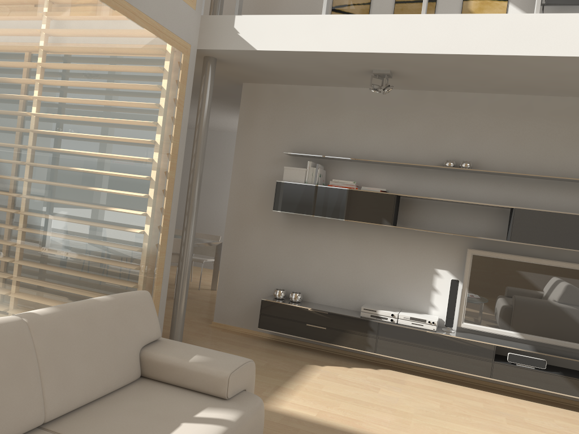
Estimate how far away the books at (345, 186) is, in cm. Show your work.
Edge pixels: (329, 184), (358, 188)
True span ≈ 29.4 cm
Apparent span = √((358 - 329)² + (188 - 184)²) = 29 px
Focal length ≈ 500 px
Distance from the camera = focal length × true span / apparent span = 500 × 29.4 / 29 = 506.9 cm
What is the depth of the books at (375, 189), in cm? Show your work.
Edge pixels: (360, 188), (387, 191)
True span ≈ 25.6 cm
Apparent span = √((387 - 360)² + (191 - 188)²) = 27 px
Distance from the camera = focal length × true span / apparent span = 500 × 25.6 / 27 = 474.1 cm
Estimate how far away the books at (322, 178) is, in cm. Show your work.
Edge pixels: (322, 169), (321, 185)
True span ≈ 16.4 cm
Apparent span = √((322 - 321)² + (185 - 169)²) = 16 px
Distance from the camera = focal length × true span / apparent span = 500 × 16.4 / 16 = 512.5 cm
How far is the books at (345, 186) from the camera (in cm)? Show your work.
Edge pixels: (328, 184), (358, 188)
True span ≈ 29.9 cm
Apparent span = √((358 - 328)² + (188 - 184)²) = 30 px
Distance from the camera = focal length × true span / apparent span = 500 × 29.9 / 30 = 498.3 cm
